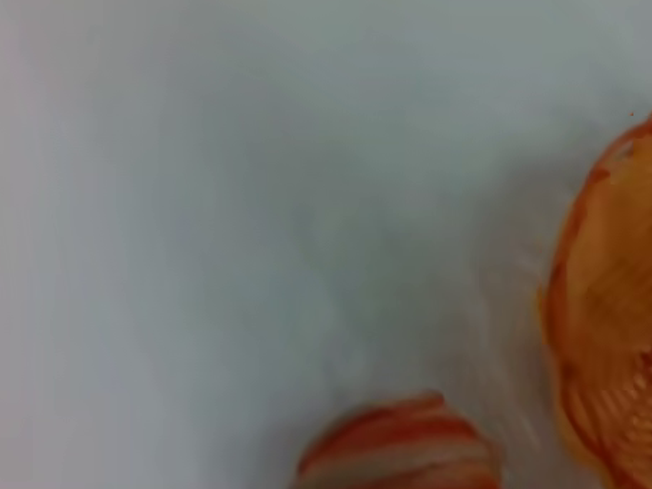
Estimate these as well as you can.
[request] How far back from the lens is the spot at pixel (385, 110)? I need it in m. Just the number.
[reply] 0.327
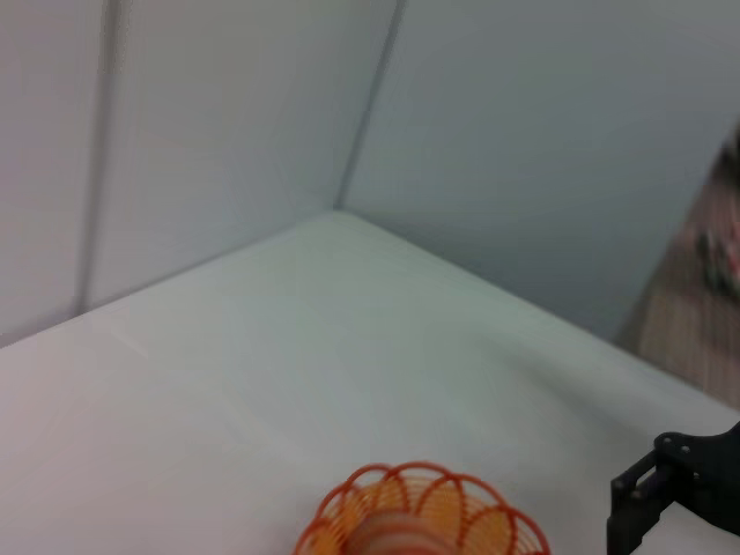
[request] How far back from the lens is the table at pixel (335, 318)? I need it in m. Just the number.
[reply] 0.615
